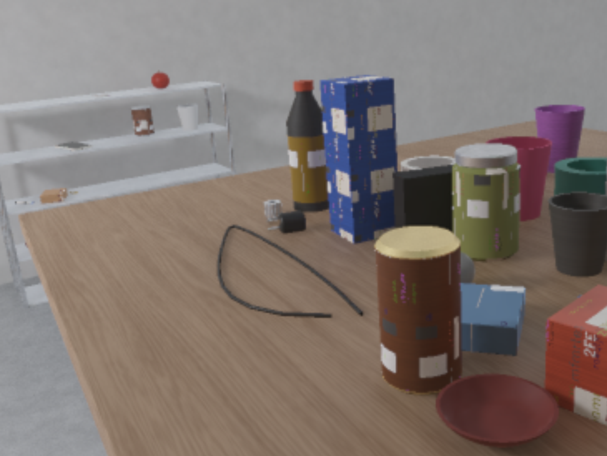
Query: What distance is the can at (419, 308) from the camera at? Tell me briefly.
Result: The can at (419, 308) sits about 0.504 m away.
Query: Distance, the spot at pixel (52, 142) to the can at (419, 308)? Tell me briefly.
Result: Just about 2.525 m.
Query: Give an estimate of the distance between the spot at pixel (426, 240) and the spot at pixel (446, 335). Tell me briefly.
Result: Looks like 0.075 m.
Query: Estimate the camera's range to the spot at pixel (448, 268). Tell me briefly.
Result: Roughly 0.500 m from the viewpoint.
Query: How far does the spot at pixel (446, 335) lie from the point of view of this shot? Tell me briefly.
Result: 0.515 m from the camera.
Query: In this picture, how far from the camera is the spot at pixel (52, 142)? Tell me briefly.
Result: It's about 2.755 m away.
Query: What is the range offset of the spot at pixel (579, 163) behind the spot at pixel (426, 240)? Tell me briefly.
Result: It's 0.500 m farther away.
